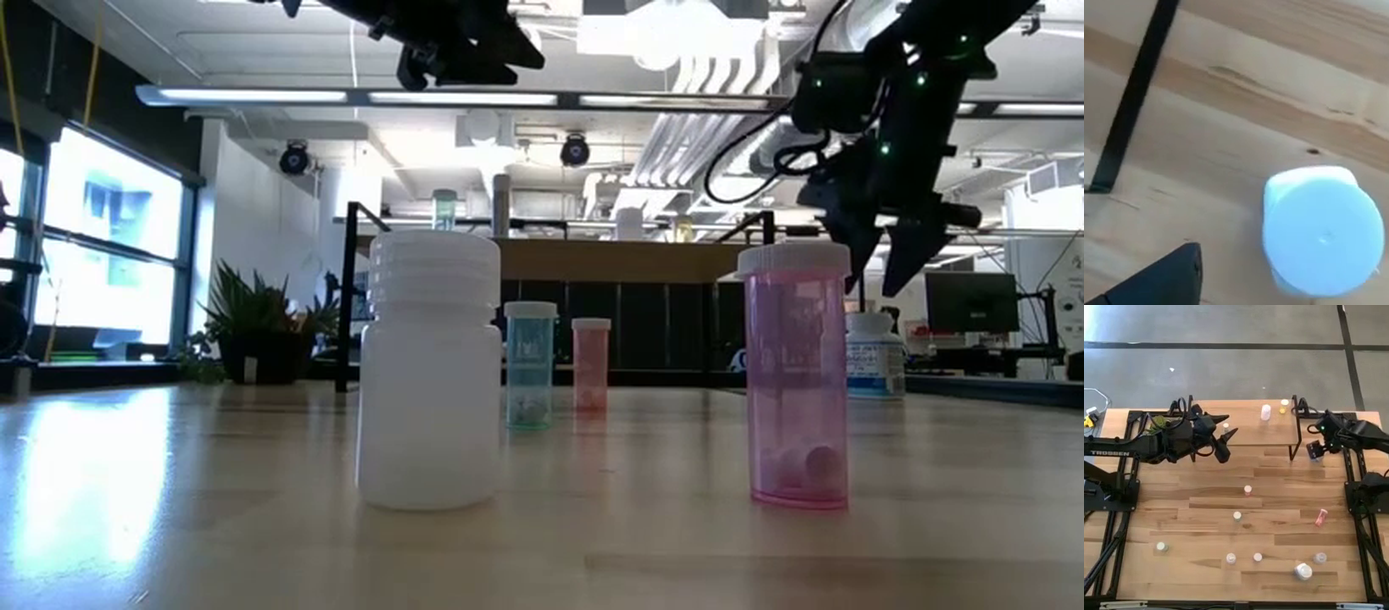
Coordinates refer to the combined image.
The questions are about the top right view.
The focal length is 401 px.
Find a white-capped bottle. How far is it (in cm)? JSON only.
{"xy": [1323, 234], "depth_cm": 12.6}
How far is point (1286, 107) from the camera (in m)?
0.225
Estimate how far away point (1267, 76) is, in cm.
22.5
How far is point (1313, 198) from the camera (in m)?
0.125
